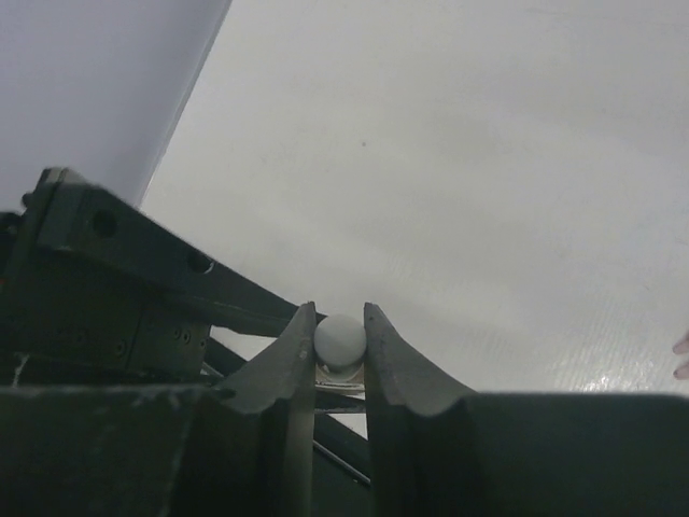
What's the distance to the round white cap near (340, 340) from the camera position?
Answer:
roughly 11.9 cm
